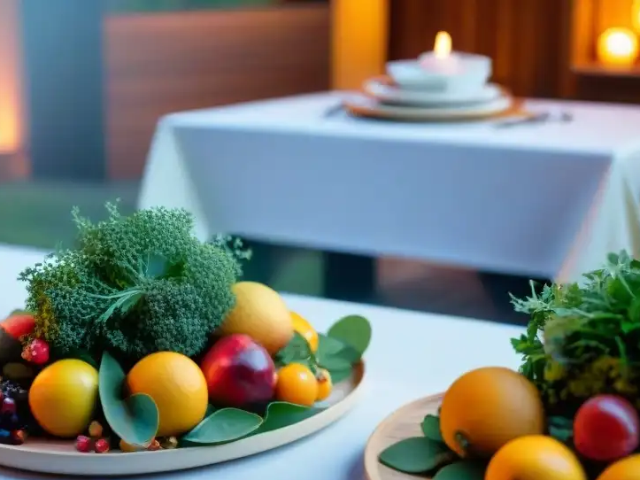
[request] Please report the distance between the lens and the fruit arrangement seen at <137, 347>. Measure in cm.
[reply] around 140 centimeters
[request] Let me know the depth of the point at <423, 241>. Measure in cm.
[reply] around 271 centimeters
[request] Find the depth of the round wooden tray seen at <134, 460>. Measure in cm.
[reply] around 133 centimeters
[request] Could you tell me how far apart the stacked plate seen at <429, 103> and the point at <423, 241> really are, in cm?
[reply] around 23 centimeters
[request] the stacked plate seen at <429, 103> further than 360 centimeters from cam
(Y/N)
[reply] N
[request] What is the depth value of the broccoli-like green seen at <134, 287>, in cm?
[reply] around 140 centimeters
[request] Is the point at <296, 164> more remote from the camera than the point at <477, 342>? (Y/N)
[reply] Y
